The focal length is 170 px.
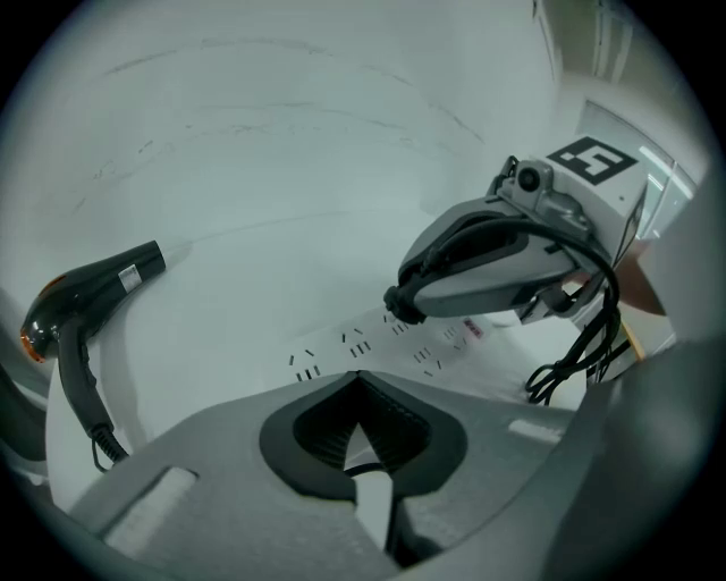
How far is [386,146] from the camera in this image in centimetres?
31.9

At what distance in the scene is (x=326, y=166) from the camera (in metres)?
0.285

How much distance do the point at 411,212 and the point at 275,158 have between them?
1.223ft

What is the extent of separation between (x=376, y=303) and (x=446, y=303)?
11.7 centimetres

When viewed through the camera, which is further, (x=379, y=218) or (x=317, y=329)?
(x=379, y=218)

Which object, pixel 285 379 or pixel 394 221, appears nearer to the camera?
pixel 285 379

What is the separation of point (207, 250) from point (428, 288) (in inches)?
12.19

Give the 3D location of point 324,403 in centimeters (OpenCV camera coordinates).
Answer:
(-1.8, 5.6, 7.3)

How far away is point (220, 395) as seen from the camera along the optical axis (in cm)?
10.0

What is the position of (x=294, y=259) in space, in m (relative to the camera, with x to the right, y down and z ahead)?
(-0.094, -0.041, 0.229)

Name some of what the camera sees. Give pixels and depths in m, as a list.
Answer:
- power strip [374,351]: 0.126 m

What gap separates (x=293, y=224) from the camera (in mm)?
300

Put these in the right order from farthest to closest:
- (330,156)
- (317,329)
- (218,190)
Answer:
(330,156) → (218,190) → (317,329)

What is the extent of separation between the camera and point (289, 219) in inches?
12.20

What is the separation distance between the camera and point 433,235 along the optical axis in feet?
0.375

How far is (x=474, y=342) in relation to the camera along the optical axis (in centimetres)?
14.7

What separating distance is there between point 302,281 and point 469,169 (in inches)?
30.18

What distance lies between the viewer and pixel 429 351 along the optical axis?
0.436ft
